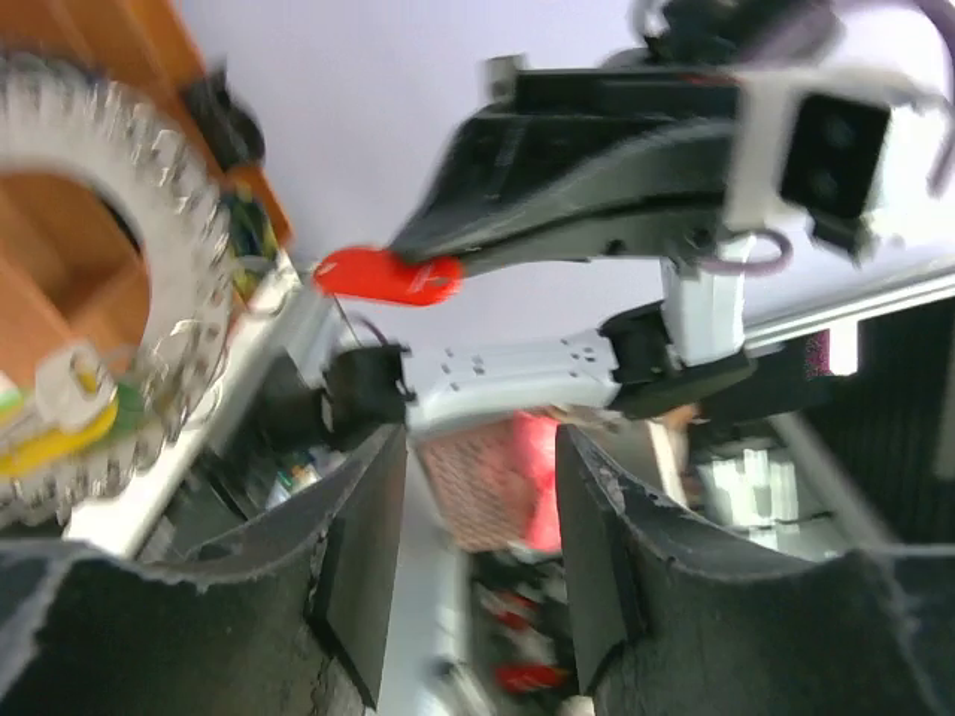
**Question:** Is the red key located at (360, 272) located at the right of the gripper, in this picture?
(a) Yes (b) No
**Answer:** b

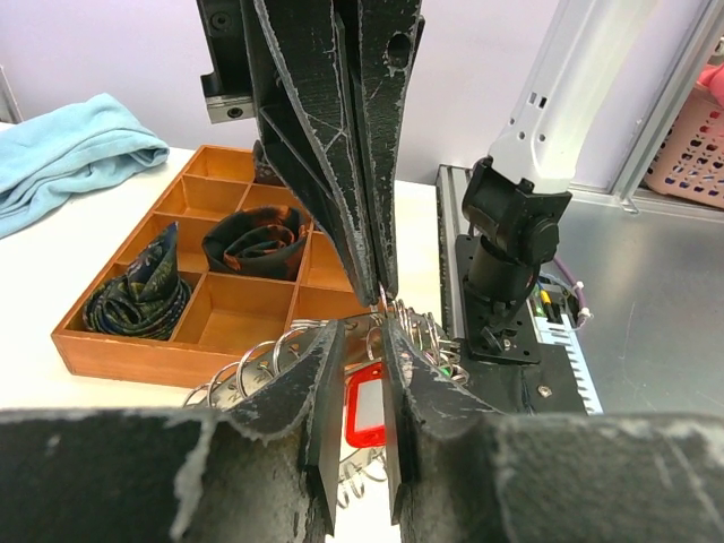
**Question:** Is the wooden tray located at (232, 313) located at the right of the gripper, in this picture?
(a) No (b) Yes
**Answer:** a

